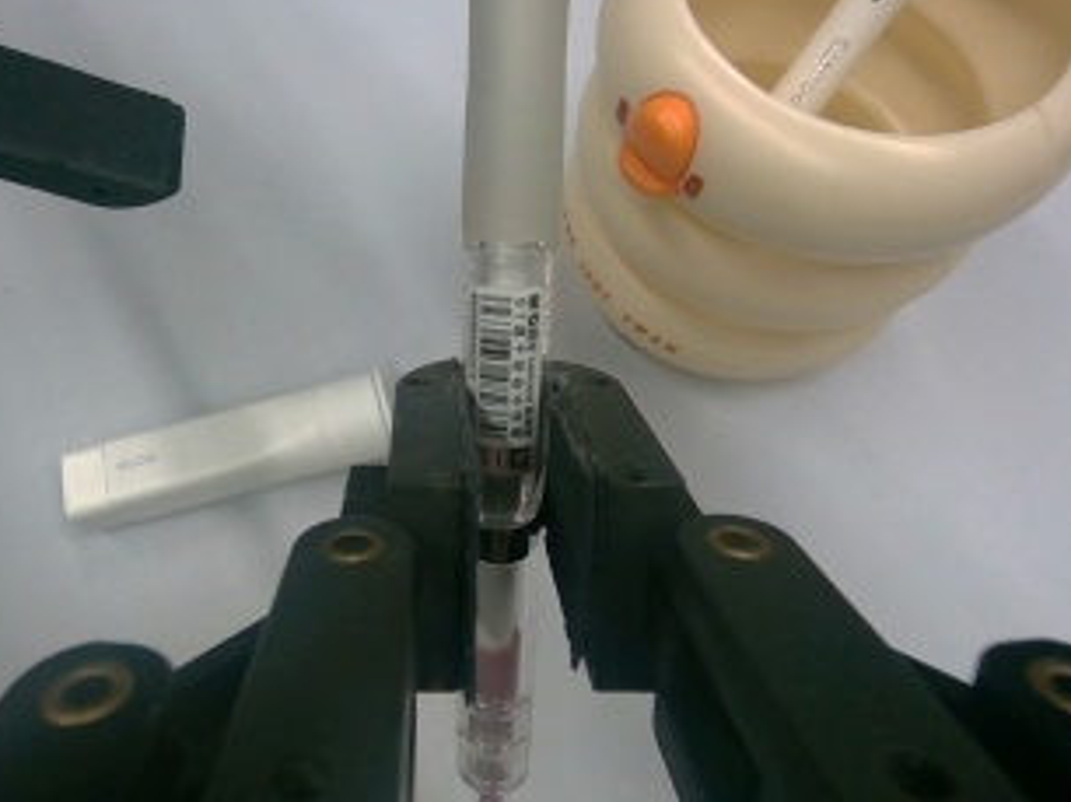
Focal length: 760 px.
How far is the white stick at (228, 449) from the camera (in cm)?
19.9
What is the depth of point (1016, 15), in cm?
16.6
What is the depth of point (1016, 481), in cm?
21.1
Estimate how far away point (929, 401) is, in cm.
22.1
